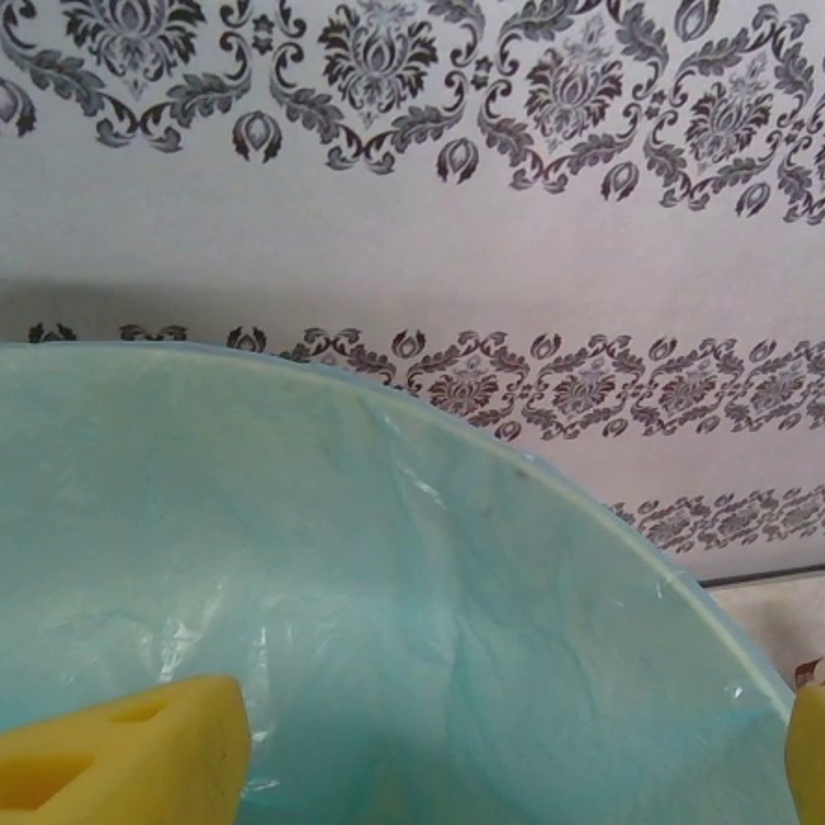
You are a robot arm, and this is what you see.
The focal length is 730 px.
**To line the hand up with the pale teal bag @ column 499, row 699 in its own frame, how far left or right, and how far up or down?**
left by 1 cm, then down by 7 cm

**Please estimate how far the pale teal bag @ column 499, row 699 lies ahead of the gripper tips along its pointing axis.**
7 cm

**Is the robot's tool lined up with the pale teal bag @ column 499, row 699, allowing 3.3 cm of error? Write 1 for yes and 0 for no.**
0

